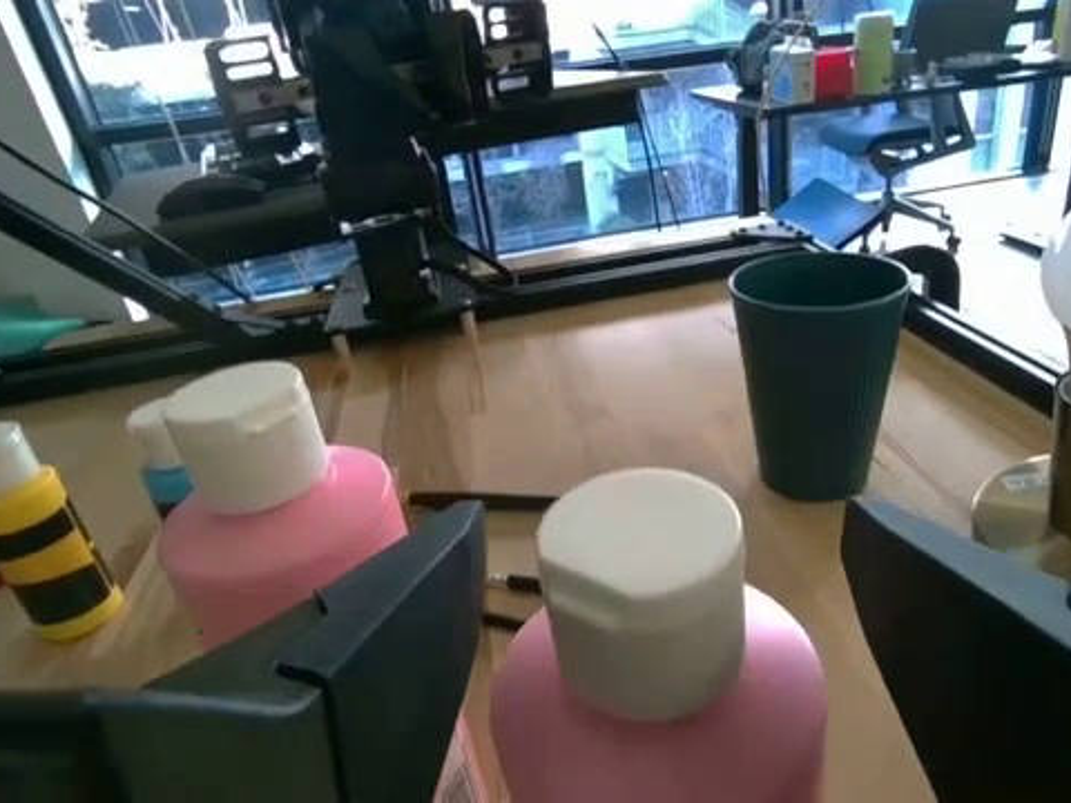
Suppose this picture is shown in a mirrored, selfie-style preview. Does the pink bottle located at 657,688 appear on the left or right side of the small blue bottle located at 161,476?
Answer:
left
If this photo were flipped top-to-bottom, would the white cap located at 637,534 be to the right or left of the small blue bottle located at 161,476?
Answer:
right
If you set aside whichever of the pink bottle located at 657,688 and the small blue bottle located at 161,476 is farther from the camera, is the small blue bottle located at 161,476 what remains?
Answer:
no
With fake shallow focus locked on the nearest part of the scene, which of the small blue bottle located at 161,476 or the white cap located at 637,534 would look softer?
Answer:
the small blue bottle
